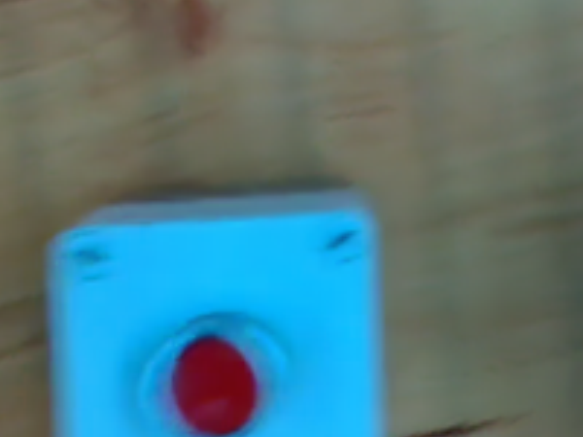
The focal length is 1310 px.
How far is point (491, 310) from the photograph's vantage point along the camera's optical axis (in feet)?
1.337

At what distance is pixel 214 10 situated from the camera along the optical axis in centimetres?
39.7

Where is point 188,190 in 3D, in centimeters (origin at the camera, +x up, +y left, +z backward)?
(0.8, 3.1, -40.4)

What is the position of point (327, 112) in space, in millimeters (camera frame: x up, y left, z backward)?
(32, -11, -400)

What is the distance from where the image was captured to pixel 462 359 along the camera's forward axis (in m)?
0.410

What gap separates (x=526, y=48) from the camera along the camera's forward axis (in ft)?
1.302

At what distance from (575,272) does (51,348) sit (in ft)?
0.533

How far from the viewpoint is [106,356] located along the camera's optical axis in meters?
0.325

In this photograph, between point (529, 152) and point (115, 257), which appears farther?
point (529, 152)

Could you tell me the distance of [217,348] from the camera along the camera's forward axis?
1.020 ft

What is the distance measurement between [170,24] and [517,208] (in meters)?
0.119

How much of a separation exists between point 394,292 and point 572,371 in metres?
0.062

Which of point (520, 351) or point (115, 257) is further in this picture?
point (520, 351)

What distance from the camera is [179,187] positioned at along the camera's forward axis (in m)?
0.403

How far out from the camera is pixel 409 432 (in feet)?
1.354

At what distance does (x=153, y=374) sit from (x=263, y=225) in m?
0.044

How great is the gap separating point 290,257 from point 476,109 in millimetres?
106

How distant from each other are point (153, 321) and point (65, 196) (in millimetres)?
94

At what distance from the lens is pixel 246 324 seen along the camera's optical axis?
0.318 m

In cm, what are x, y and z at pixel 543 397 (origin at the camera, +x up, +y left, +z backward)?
(-5.7, -7.9, -41.1)
